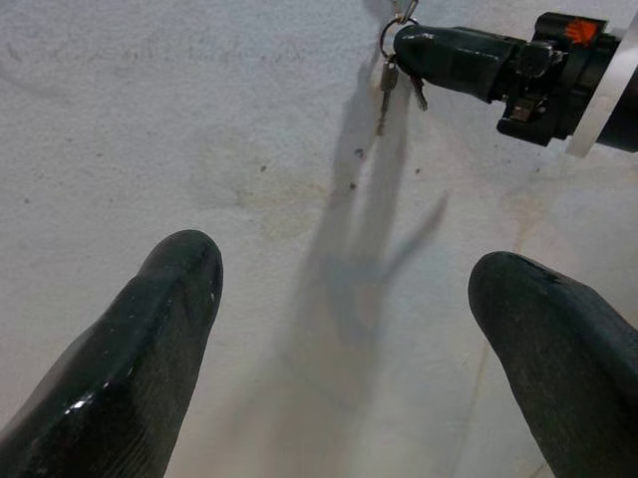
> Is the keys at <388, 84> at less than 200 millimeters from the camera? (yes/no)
no
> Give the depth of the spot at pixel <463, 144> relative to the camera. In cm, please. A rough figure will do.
31
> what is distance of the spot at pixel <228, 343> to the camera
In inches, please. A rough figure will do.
13
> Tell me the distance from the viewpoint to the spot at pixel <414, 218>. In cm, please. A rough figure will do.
32
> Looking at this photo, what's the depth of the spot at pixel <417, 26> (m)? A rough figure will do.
0.23
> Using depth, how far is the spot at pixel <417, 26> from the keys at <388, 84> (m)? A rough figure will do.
0.04
